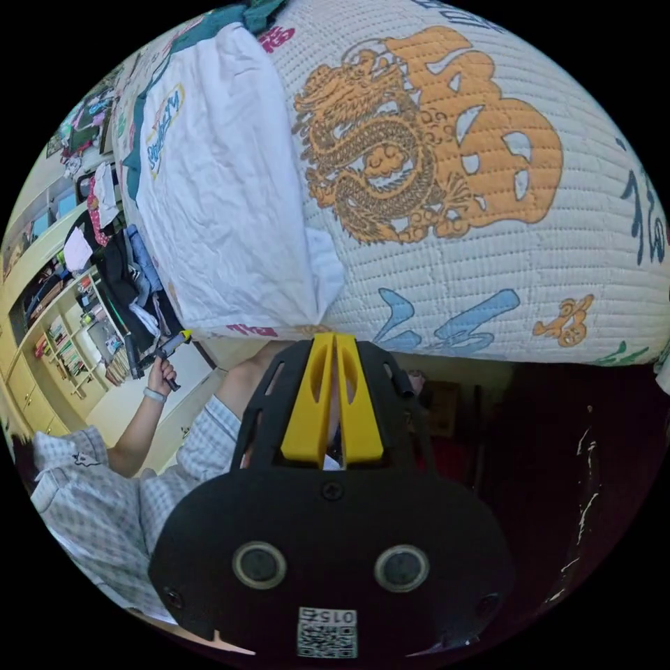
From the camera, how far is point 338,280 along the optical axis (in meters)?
0.158

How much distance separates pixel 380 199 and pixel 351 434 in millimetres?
130

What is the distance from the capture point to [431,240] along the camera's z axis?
0.340 feet

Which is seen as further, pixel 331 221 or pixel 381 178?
pixel 331 221

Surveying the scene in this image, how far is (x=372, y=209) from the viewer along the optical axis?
0.109 m

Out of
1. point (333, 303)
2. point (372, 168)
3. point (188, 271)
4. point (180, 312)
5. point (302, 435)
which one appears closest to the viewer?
point (302, 435)

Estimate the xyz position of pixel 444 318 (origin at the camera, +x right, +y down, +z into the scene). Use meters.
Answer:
(0.080, -0.018, 0.132)

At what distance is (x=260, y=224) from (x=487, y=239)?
7.06 inches

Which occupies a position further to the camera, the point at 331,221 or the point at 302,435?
the point at 331,221

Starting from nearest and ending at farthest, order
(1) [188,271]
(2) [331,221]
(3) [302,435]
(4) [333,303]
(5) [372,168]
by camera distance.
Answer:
1. (3) [302,435]
2. (5) [372,168]
3. (2) [331,221]
4. (4) [333,303]
5. (1) [188,271]

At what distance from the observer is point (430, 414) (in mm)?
646

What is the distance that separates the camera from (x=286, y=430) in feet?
0.217

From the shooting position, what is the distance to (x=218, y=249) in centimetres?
20.7

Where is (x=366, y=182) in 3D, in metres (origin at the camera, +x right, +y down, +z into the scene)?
(0.019, -0.101, 0.099)

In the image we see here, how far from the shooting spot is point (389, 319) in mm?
157

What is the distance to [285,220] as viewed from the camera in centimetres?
13.8

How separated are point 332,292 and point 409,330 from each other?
0.073m

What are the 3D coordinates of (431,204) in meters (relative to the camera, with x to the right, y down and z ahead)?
(0.056, -0.081, 0.090)

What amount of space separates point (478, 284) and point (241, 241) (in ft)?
0.719

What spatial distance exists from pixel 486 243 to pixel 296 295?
0.532 ft

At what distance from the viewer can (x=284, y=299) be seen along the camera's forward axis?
0.669 ft
